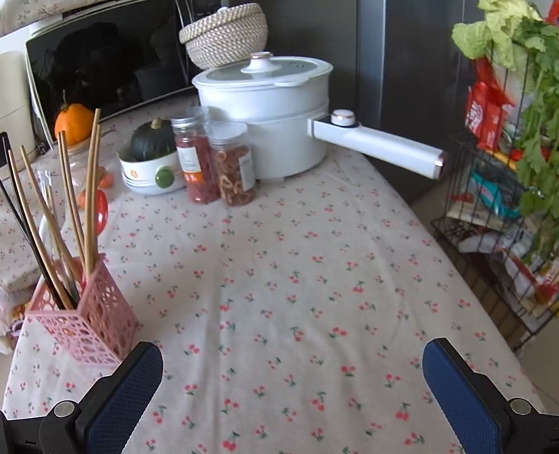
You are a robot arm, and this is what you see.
Which is further into the scene, the spot at (x=168, y=14) or the spot at (x=388, y=147)? Tell me briefly.
The spot at (x=168, y=14) is further away.

Which is further into the scene, the spot at (x=364, y=412) or the white pot at (x=268, y=114)? Tell me briefly.
The white pot at (x=268, y=114) is further away.

Which is further into the scene, the squash at (x=149, y=156) or the spot at (x=174, y=90)? Tell me briefly.
The spot at (x=174, y=90) is further away.

Which is further into the scene, the spot at (x=480, y=126) or the spot at (x=109, y=183)? Tell me briefly.
The spot at (x=109, y=183) is further away.

Check whether the distance from the camera to the spot at (x=462, y=59) exceeds 49 centimeters.
Yes.

How far is the squash at (x=149, y=156) located from the white pot at (x=268, y=114)? Tell me briefly.
21.8 centimeters or so.

